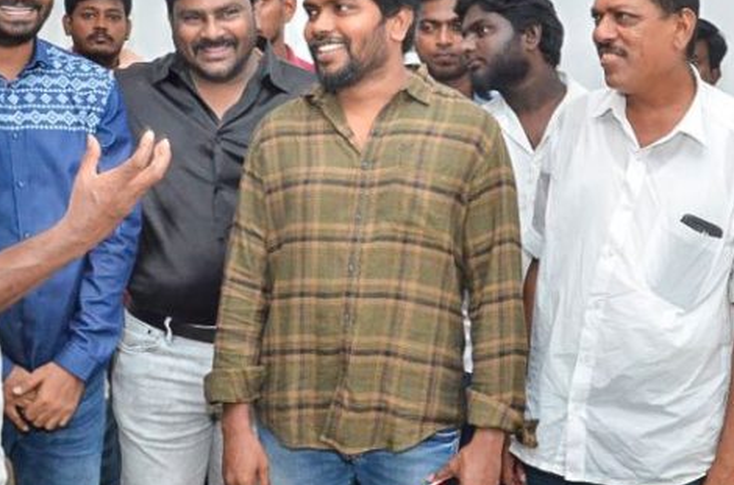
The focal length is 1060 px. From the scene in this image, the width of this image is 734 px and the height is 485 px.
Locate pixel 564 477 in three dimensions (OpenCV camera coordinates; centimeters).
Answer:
(35, 42, 190)

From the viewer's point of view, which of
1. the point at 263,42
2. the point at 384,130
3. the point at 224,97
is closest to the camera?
the point at 384,130

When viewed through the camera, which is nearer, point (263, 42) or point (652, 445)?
point (652, 445)

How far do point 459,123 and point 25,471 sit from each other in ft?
3.60

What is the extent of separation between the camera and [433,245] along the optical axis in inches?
70.5

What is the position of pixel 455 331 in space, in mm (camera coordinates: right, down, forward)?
(154, 154, 1841)

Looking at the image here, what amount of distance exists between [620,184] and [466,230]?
0.28 metres

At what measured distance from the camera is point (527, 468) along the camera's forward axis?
203 centimetres

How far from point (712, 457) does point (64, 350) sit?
1.20m

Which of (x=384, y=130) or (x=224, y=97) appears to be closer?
(x=384, y=130)

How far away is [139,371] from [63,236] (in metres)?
0.78

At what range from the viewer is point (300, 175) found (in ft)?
5.97

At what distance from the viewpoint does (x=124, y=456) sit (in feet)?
7.21

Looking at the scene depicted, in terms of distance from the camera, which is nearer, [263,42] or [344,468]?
[344,468]

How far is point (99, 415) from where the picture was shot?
2123 millimetres

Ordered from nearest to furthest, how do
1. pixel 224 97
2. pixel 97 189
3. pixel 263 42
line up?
pixel 97 189
pixel 224 97
pixel 263 42

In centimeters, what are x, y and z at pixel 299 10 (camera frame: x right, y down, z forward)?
(-24, -82, 372)

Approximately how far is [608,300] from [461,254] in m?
0.26

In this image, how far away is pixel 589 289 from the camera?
183 centimetres

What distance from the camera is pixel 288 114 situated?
6.18ft

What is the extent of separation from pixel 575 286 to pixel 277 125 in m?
0.60

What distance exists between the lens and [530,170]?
2461 millimetres

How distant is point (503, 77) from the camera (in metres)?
2.70
